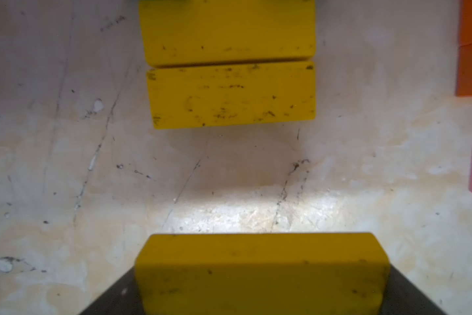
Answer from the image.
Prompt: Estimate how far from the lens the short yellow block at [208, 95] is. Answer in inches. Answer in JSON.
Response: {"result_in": 4.6}

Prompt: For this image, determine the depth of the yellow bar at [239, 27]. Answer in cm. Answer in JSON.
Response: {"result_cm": 11.3}

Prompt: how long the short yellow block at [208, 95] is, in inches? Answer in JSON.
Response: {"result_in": 3.5}

